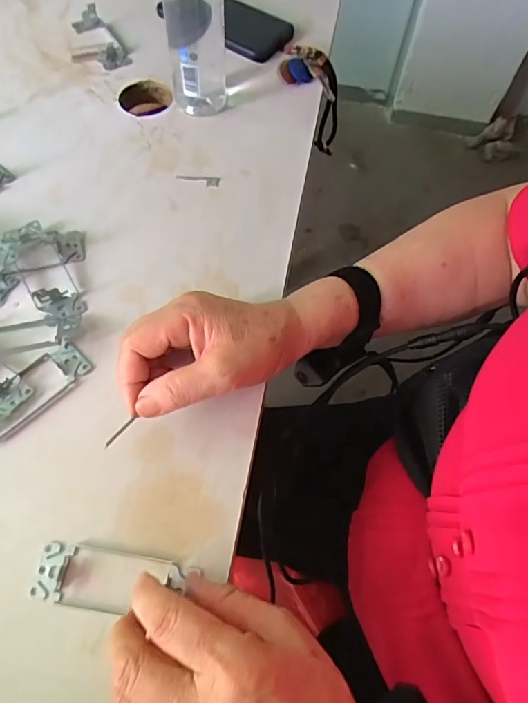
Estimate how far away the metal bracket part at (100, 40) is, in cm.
55.0
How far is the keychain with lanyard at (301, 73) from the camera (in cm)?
57.3
